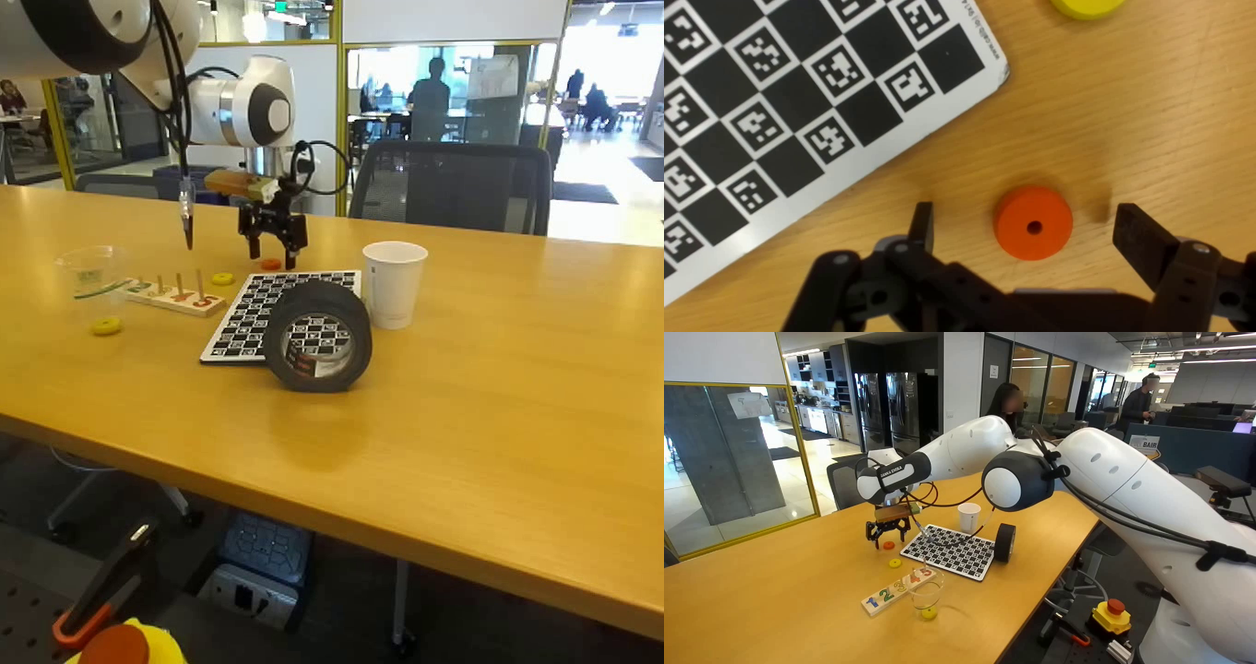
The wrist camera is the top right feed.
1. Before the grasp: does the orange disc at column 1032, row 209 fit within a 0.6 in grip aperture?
No.
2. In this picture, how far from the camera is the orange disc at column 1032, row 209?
15.6 cm.
